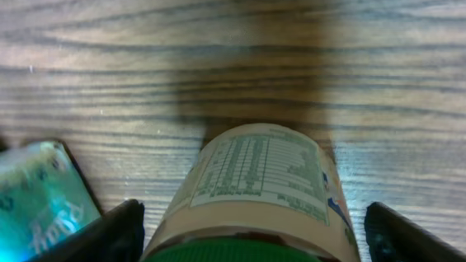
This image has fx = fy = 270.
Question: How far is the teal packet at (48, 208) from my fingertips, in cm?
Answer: 9.6 centimeters

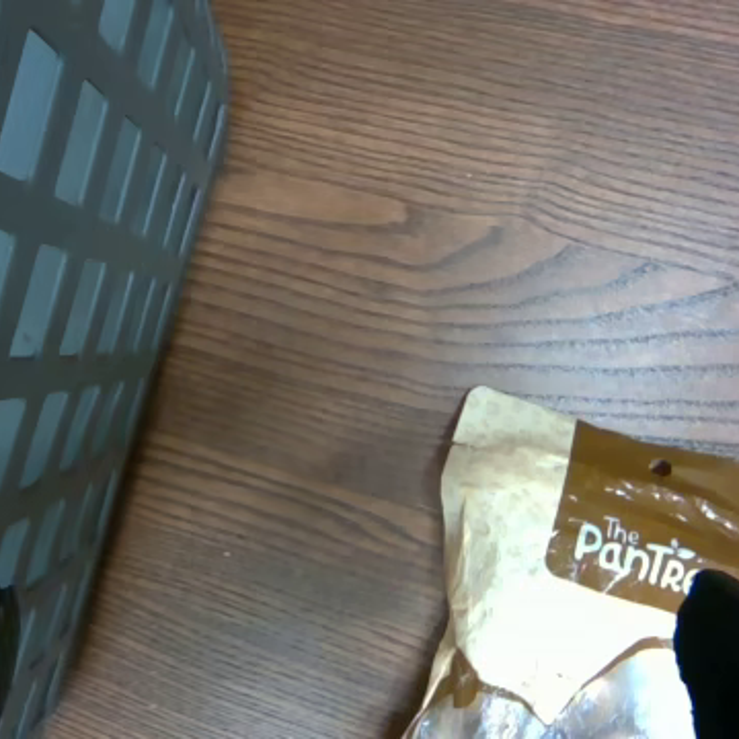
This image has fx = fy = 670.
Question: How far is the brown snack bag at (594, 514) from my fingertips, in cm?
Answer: 17.7 centimeters

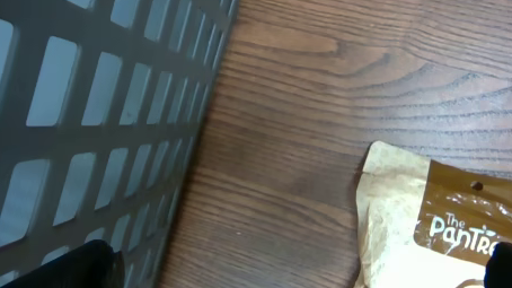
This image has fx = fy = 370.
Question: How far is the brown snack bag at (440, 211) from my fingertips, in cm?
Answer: 17.7 centimeters

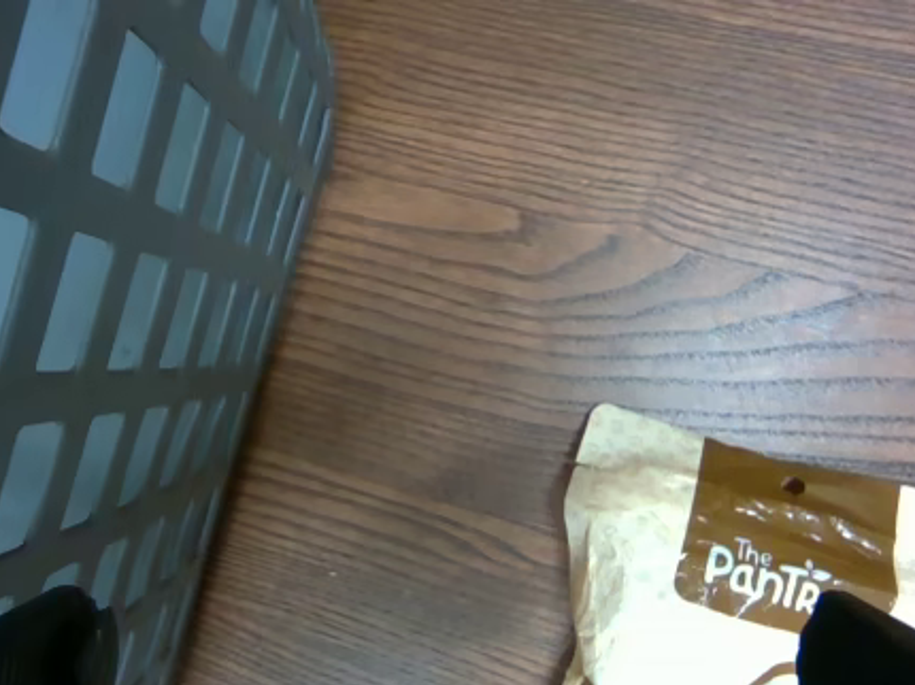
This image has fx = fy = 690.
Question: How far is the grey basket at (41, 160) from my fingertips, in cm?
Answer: 9.6 centimeters

